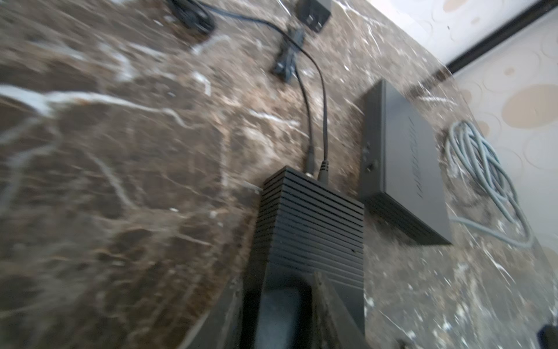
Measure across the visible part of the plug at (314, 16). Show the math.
Actual size ≈ 3.8 cm
Edge pixels: (297, 16), (330, 16)
Size in pixels = 330 - 297 = 33 px
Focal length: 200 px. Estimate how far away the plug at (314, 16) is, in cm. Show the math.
Depth = focal length · actual size / size in pixels = 200 · 3.8 / 33 = 23.0 cm
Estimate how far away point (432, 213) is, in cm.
18.9
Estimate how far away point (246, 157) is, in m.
0.135
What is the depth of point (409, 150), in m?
0.210
